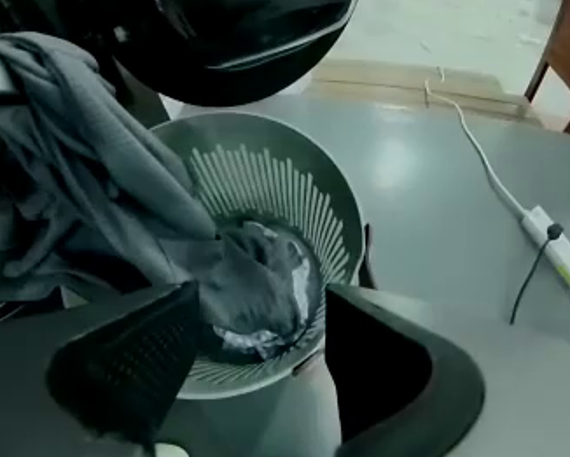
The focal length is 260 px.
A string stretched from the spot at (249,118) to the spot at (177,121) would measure eleven centimetres.
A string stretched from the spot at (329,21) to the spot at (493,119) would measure sixty-eight centimetres.
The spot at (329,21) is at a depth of thirty-four centimetres.
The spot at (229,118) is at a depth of thirty-four centimetres.
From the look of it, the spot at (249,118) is thirty-three centimetres from the camera.
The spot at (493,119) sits sixty-seven centimetres from the camera.
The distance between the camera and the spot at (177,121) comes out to thirty-three centimetres.
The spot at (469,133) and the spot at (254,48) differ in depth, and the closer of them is the spot at (254,48).
